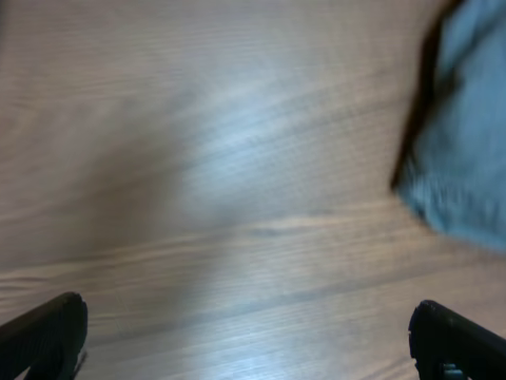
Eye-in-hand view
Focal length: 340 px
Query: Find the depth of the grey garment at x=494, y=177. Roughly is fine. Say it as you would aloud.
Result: thirty centimetres
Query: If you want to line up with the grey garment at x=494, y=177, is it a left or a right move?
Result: right
